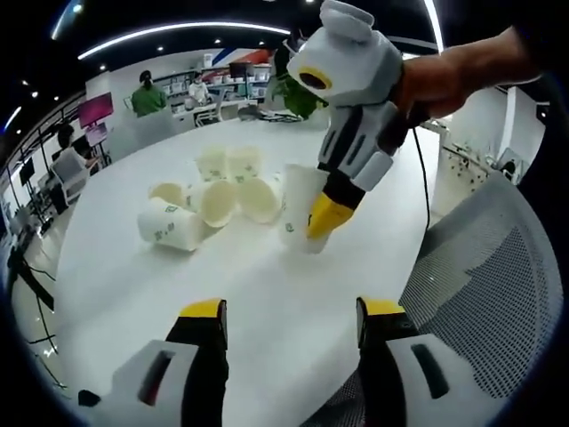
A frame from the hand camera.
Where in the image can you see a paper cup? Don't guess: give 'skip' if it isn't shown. column 297, row 218
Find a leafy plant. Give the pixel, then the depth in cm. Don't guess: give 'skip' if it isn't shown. column 293, row 89, 67 cm
